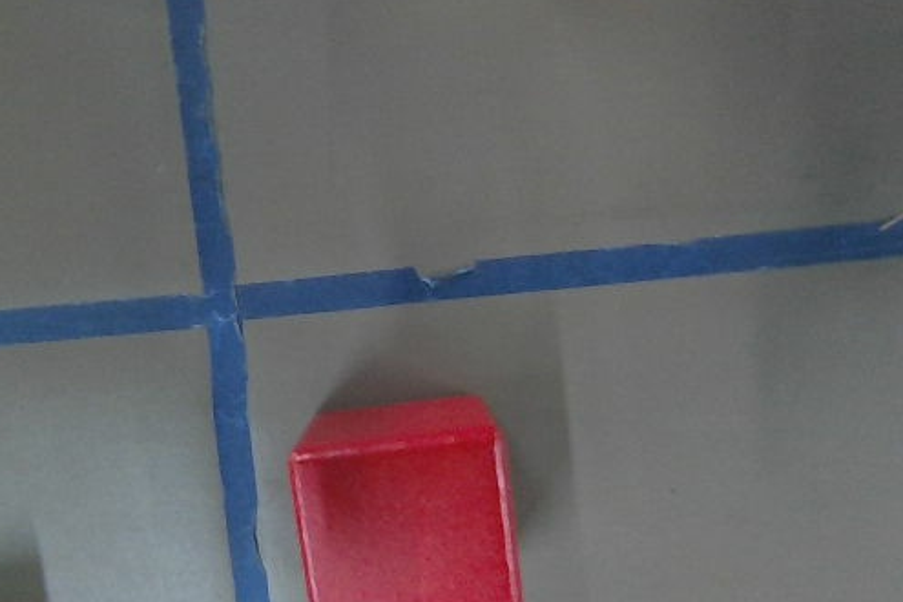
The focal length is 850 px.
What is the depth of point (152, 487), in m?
0.244
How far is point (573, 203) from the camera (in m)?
0.227
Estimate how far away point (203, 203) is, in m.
0.231
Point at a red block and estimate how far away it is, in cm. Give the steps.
Location: (402, 484)
Opposite edges: (300, 538), (511, 512)
Size in pixels = sqrt((511 - 300)^2 + (538 - 512)^2) = 213 px
Actual size ≈ 4.9 cm
Depth = focal length * actual size / size in pixels = 850 * 4.9 / 213 = 19.6 cm
